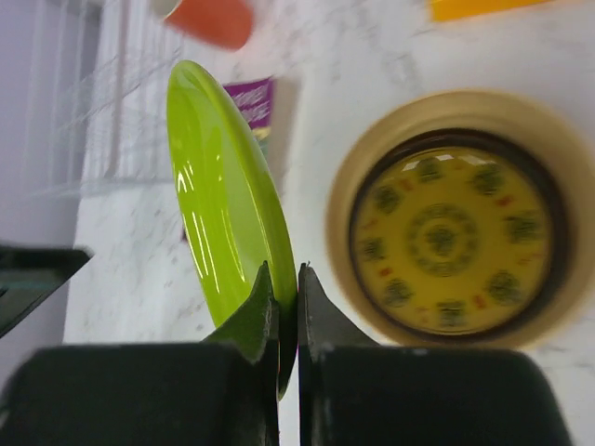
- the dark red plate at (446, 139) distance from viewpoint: 26.5 cm.
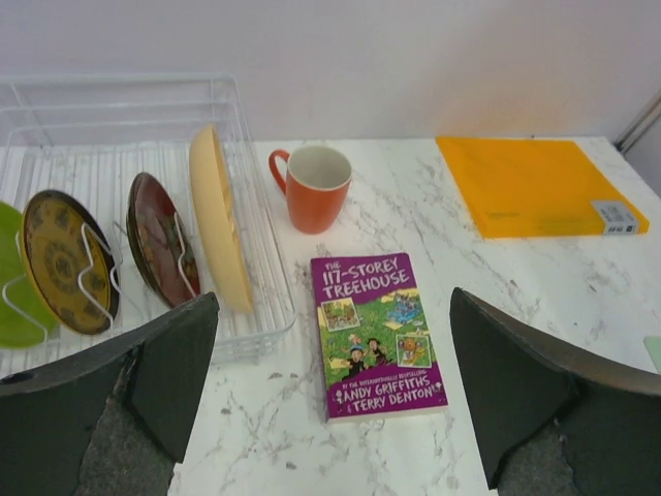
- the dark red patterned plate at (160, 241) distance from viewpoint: 41.4 cm.
